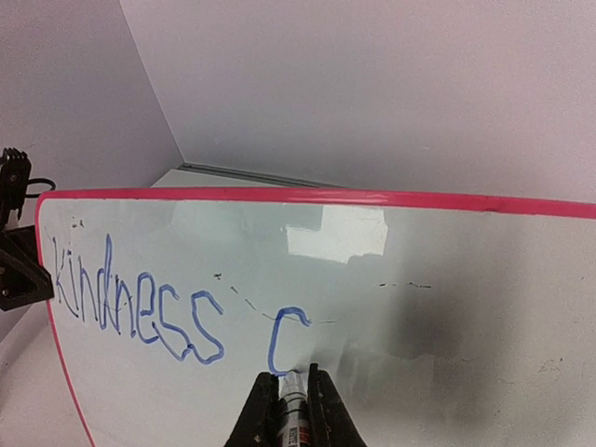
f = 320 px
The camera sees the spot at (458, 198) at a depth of 0.11 m.
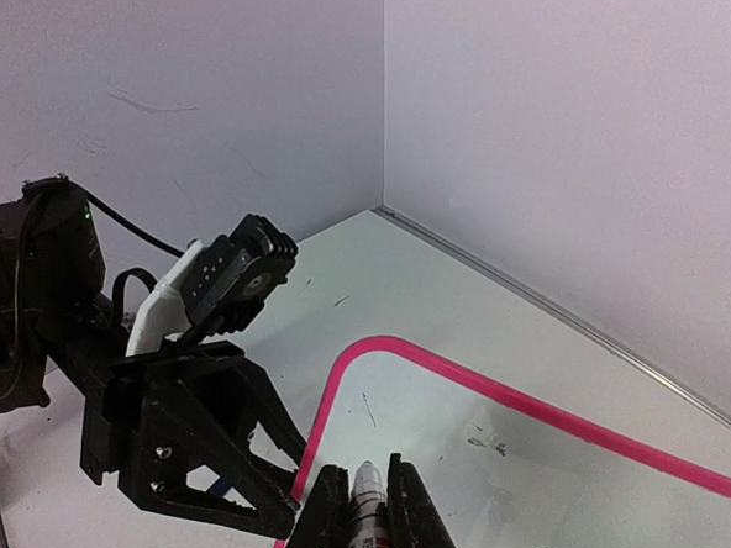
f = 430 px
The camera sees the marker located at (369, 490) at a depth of 0.08 m.
